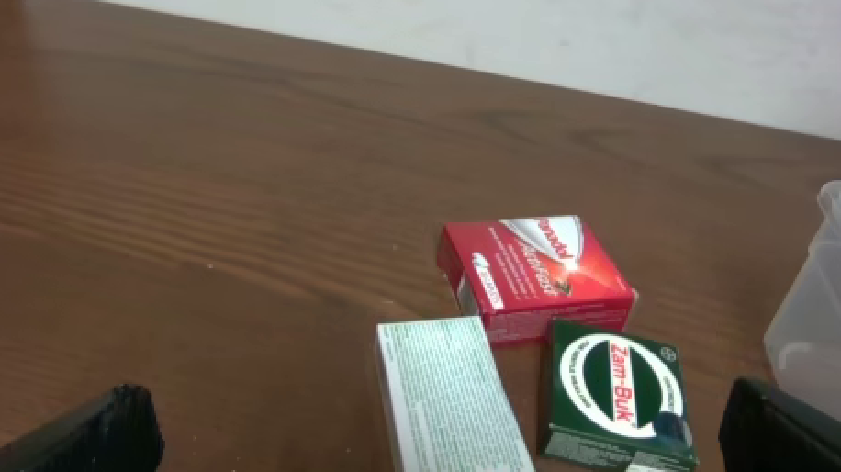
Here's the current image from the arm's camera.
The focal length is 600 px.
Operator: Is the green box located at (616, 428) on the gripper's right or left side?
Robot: My answer: right.
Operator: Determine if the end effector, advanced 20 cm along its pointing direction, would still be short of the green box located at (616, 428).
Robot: nope
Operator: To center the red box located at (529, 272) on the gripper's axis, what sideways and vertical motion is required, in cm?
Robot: Shift 5.5 cm to the right and 10.5 cm down.
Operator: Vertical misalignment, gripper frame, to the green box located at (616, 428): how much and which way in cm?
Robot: Shift 12.5 cm down to line up.
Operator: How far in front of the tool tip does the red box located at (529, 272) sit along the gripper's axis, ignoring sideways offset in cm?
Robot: Still 20.4 cm.
